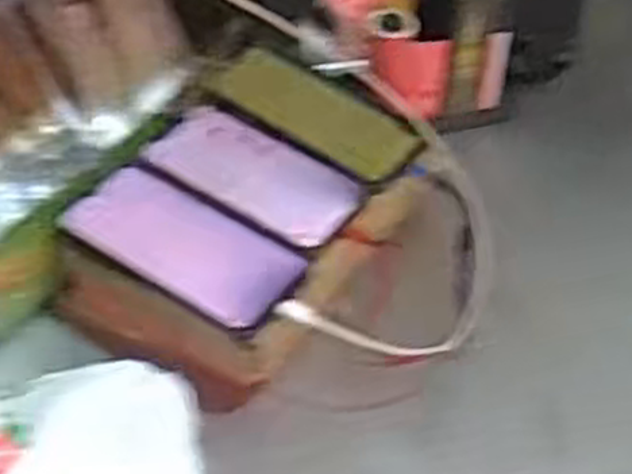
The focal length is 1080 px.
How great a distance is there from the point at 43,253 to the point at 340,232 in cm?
19.6

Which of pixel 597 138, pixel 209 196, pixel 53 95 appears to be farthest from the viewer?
pixel 597 138

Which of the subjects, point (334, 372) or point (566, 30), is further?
point (566, 30)

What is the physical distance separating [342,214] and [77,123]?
223 millimetres

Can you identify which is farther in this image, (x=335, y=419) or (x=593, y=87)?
(x=593, y=87)

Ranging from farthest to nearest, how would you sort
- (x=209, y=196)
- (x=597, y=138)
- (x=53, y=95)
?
(x=597, y=138)
(x=53, y=95)
(x=209, y=196)

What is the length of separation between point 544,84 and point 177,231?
1.386 feet

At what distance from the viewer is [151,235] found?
709mm

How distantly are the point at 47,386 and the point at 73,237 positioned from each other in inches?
4.22

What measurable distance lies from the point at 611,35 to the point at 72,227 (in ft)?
1.749

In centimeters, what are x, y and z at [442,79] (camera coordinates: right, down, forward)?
(10.4, -13.0, 88.8)

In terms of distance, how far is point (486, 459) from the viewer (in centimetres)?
73.7

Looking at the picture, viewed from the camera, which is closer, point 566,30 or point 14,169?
point 14,169

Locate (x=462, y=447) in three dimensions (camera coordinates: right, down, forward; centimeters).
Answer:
(10.0, 14.3, 74.2)

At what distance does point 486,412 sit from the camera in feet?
2.470

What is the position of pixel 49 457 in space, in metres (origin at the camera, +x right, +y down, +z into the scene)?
(-0.150, 0.124, 0.625)

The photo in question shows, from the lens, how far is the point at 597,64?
97.6 cm

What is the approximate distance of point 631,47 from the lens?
974 mm

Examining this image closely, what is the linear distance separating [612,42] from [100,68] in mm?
461

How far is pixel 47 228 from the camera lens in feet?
2.339

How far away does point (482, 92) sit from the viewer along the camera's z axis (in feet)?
2.994

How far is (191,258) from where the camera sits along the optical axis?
700mm

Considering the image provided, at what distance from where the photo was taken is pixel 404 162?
764 mm
